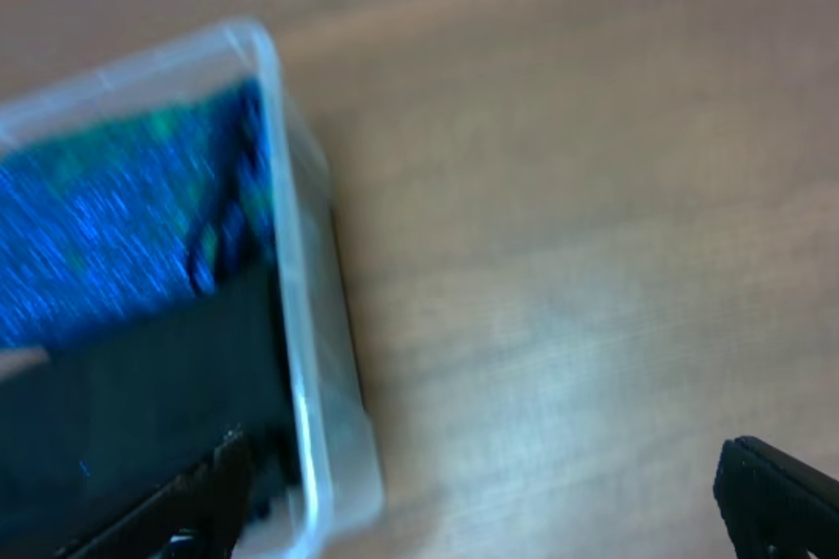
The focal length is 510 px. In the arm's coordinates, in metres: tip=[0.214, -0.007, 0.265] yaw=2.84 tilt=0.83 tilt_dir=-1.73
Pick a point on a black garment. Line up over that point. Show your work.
Black garment: pixel (112, 413)
Where the gripper would land: (548, 477)
Offset right in the picture: about -0.236 m
Offset up in the picture: about 0.030 m
Picture right, in the arm's axes = (cos(yaw), sin(yaw)) = (cos(2.84), sin(2.84)) = (-0.955, 0.297)
Picture up, in the arm's axes = (-sin(yaw), cos(yaw)) = (-0.297, -0.955)
Move = offset right * picture right + offset up * picture up = -0.236 * (-0.955, 0.297) + 0.030 * (-0.297, -0.955) = (0.216, -0.099) m
Target = tip + move = (0.214, -0.007) + (0.216, -0.099) = (0.430, -0.106) m
Distance to move = sqrt(0.216^2 + (-0.099)^2) = 0.238 m
Lined up before moving (within 0.02 m)? 0.238 >= 0.02, so no
